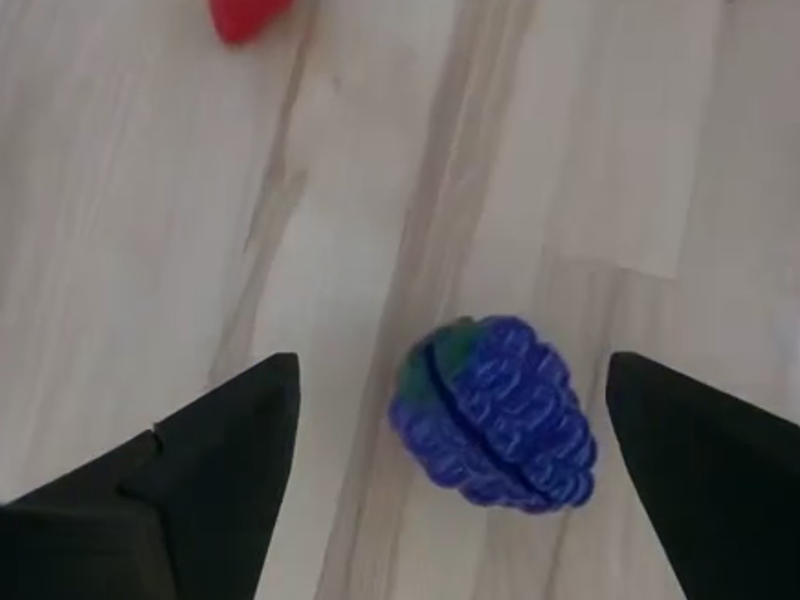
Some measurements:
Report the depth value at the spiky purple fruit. Estimated at 0.15 meters.
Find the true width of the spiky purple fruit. Probably around 0.05 meters.
